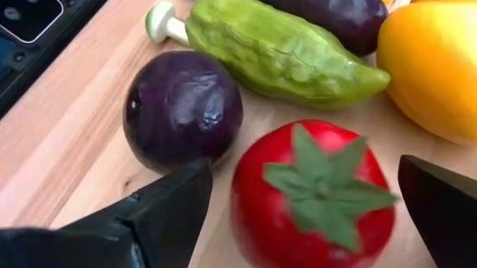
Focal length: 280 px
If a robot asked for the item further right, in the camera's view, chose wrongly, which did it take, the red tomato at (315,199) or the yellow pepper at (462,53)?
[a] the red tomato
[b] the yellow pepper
a
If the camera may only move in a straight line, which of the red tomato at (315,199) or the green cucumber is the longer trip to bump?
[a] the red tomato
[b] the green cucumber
b
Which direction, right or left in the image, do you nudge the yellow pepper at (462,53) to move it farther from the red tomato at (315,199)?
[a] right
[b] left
a
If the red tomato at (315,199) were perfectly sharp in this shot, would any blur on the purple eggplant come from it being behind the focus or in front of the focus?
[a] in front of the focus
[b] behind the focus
b
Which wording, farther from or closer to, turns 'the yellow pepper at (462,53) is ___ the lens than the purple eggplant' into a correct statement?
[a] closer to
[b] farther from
a
